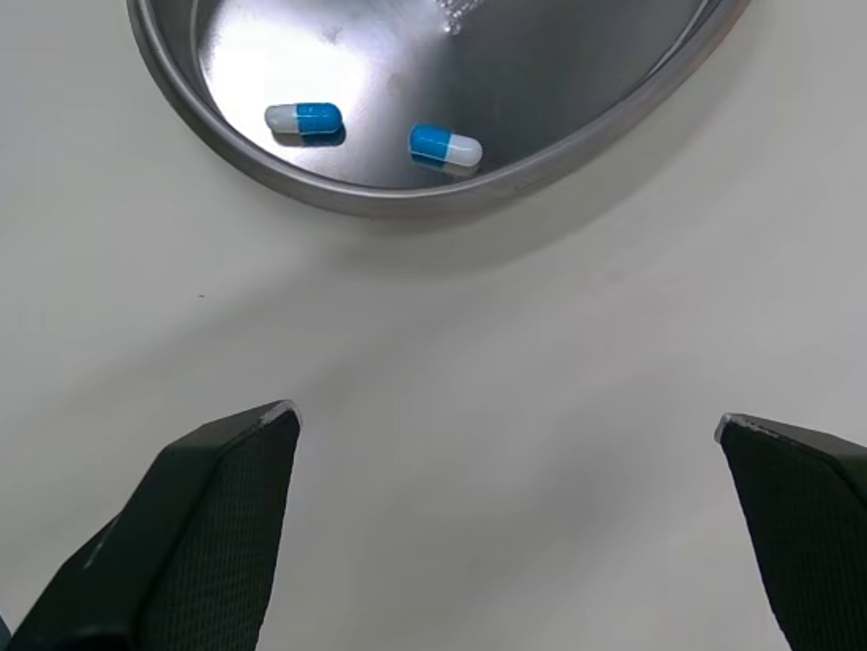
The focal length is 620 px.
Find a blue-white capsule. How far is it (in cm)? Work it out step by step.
Position in the image: (302, 119)
Endpoints: (266, 119), (341, 119)
Apparent size = 341 - 266 = 75 px
True size ≈ 2.0 cm
Distance = focal length · true size / apparent size = 620 · 2.0 / 75 = 16.5 cm
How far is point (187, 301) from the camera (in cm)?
15.6
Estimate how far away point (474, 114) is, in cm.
17.0
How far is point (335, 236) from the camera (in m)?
0.16
